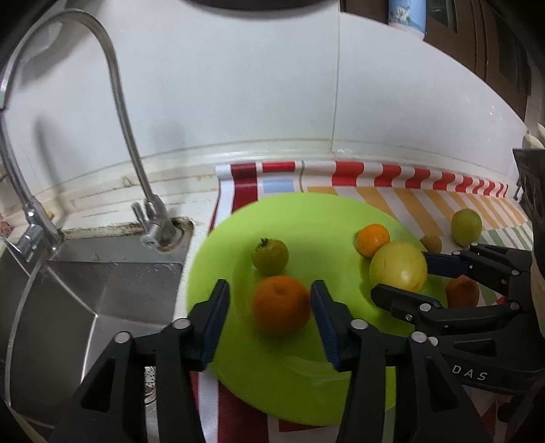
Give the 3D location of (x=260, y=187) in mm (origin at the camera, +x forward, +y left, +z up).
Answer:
(272, 13, 58)

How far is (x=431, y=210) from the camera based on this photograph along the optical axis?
0.24 metres

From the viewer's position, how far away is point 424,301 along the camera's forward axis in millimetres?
92

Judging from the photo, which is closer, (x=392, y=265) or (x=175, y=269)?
(x=392, y=265)

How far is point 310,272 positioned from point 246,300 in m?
0.06

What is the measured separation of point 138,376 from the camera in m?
0.05

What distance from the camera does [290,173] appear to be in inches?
10.29

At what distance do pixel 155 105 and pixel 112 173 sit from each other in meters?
0.13

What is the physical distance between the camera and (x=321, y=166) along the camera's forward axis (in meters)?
0.25

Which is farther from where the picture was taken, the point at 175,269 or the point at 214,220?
the point at 214,220

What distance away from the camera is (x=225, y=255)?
0.17 meters

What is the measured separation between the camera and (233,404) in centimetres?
10.1

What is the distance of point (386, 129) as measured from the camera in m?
0.24

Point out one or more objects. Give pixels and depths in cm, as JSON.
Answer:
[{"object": "sink", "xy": [102, 290], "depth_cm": 18.3}, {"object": "blurred orange", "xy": [281, 305], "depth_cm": 11.1}]

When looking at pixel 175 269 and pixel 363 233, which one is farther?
pixel 175 269

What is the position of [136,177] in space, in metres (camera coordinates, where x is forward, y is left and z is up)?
(0.255, 0.195, 0.079)

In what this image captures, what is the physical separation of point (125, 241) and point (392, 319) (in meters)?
0.31

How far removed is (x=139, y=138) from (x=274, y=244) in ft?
0.79
